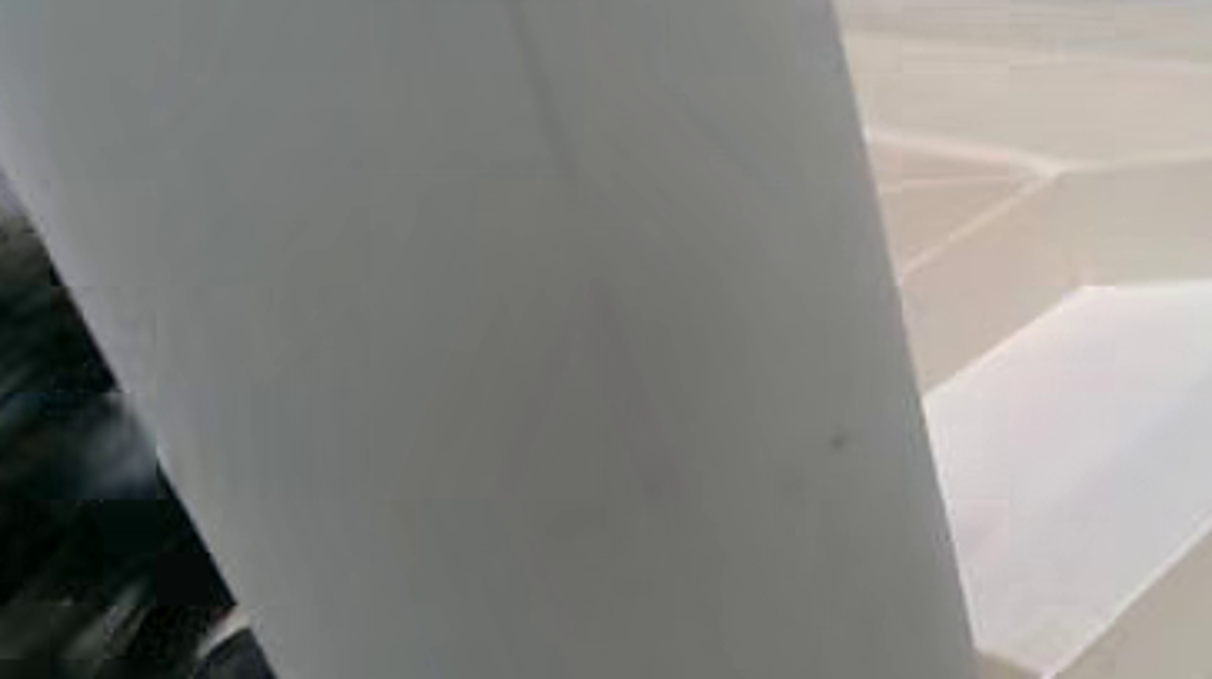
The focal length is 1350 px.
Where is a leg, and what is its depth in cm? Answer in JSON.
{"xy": [497, 381], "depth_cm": 5.6}
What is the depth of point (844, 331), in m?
0.06
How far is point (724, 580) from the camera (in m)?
0.06
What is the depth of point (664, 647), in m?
0.06
